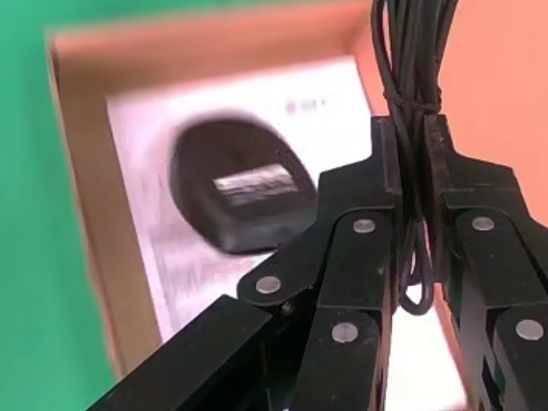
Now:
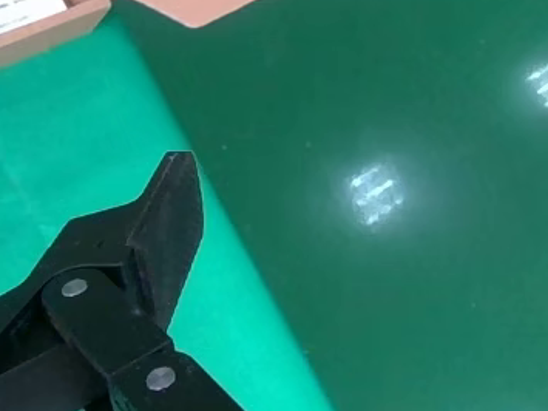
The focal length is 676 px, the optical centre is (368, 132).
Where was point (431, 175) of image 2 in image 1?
out of view
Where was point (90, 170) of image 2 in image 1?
out of view
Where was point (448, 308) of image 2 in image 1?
out of view
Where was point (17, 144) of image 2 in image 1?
out of view
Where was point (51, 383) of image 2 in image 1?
on the gripper
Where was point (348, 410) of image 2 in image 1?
out of view
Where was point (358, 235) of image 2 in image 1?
out of view
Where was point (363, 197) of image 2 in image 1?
out of view
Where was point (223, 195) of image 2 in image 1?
out of view
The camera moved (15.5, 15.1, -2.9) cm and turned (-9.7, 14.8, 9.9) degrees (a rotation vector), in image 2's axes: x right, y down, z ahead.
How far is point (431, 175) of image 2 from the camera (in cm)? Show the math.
Same point in image 1: out of view, so can't triangulate
Depth by eye: about 52.7 cm
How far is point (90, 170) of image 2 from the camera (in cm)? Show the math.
Same point in image 1: out of view, so can't triangulate
Depth by eye: about 40.7 cm
